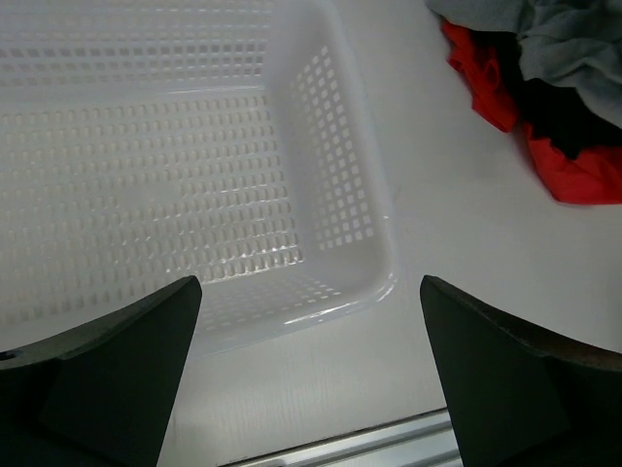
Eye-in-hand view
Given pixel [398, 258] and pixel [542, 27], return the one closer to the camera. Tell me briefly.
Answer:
Out of pixel [398, 258] and pixel [542, 27], closest to the camera is pixel [398, 258].
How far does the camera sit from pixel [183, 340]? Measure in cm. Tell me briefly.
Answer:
Pixel [183, 340] is at a depth of 13.2 centimetres.
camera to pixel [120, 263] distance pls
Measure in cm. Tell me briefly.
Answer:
The distance from the camera to pixel [120, 263] is 32.1 centimetres.
